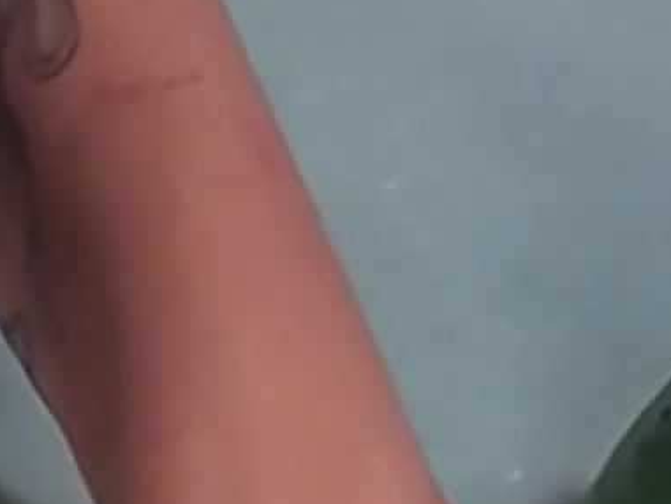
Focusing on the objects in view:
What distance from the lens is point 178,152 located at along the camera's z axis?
0.20m

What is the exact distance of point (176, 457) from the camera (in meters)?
0.17

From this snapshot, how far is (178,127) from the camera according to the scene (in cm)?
19.7

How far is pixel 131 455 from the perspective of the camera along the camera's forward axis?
17.9cm

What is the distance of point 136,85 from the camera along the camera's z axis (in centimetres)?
20.1

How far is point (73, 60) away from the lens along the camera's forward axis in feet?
0.67

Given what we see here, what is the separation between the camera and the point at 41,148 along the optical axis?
0.663 feet

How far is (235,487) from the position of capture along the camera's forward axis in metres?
0.17

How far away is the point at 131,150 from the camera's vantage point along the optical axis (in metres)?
0.20
